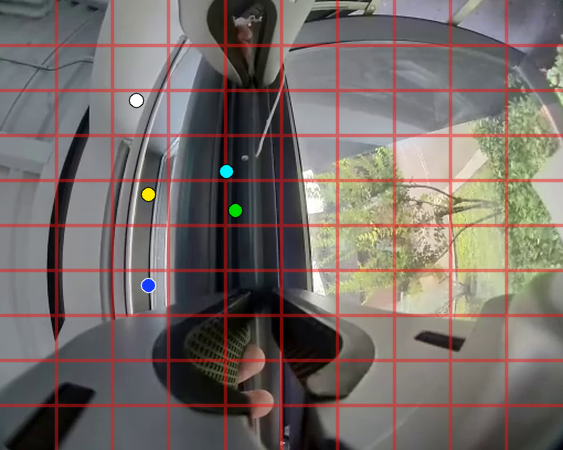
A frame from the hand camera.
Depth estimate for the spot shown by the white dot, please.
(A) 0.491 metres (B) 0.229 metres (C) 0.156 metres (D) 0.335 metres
D
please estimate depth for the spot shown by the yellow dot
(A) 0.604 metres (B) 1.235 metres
A
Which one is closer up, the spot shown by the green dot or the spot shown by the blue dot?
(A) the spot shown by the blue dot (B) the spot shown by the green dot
B
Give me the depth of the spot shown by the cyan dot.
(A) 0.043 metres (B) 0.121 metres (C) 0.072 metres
B
